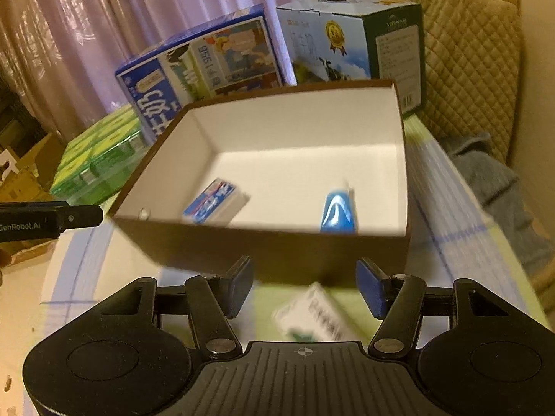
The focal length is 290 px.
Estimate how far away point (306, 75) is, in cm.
56.2
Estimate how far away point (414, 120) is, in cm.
47.2
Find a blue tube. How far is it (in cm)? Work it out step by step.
Location: (338, 217)
Edge pixels: (323, 210), (353, 210)
Size in the image = 353 - 323 = 30 px
Physical size: about 3.7 cm
Distance = focal length * physical size / size in the image = 290 * 3.7 / 30 = 35.8 cm
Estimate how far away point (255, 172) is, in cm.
46.3
